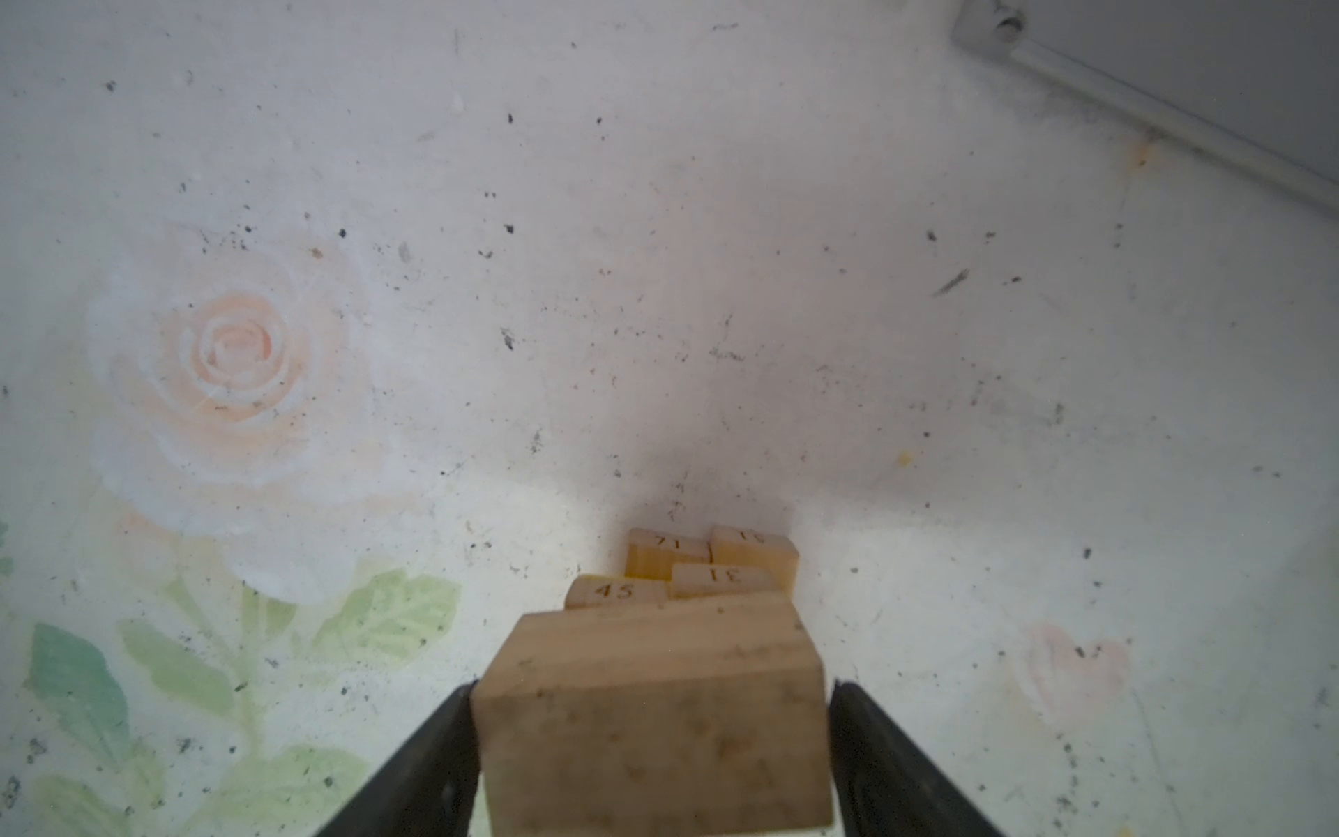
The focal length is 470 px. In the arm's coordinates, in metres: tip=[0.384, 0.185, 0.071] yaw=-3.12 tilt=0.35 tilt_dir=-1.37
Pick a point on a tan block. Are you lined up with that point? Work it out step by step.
Tan block: pixel (741, 547)
Spot straight below the gripper: (652, 711)
Error right in the picture: about 0.023 m
Error up in the picture: about 0.017 m
Picture right, in the arm's axes = (cos(yaw), sin(yaw)) = (cos(-3.12), sin(-3.12)) = (-1.000, -0.022)
Picture up, in the arm's axes = (-sin(yaw), cos(yaw)) = (0.022, -1.000)
Move = error right * picture right + error up * picture up = 0.023 * (-1.000, -0.022) + 0.017 * (0.022, -1.000) = (-0.023, -0.018) m
Goal = tip + move = (0.384, 0.185) + (-0.023, -0.018) = (0.361, 0.167) m
Length of the move = sqrt((-0.023)^2 + (-0.018)^2) = 0.029 m
Lined up (within 0.02 m)? 0.029 >= 0.02, so no
